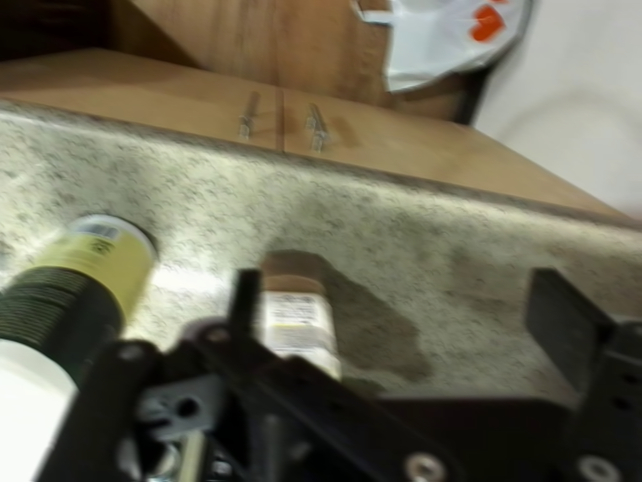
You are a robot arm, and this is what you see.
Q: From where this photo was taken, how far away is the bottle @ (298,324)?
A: 33.7 cm
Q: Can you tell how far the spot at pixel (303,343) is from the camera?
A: 31.8 cm
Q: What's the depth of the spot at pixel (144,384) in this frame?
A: 9.7 cm
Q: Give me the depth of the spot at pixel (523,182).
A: 70.8 cm
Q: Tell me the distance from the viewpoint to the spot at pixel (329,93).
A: 121.4 cm
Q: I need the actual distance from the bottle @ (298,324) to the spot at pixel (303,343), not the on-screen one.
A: 2.1 cm
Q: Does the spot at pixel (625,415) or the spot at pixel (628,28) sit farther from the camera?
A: The spot at pixel (628,28)
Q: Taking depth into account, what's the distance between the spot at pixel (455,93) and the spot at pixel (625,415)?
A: 125.6 cm
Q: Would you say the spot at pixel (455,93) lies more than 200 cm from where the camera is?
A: No
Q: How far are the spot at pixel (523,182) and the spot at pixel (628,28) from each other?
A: 27.4 cm
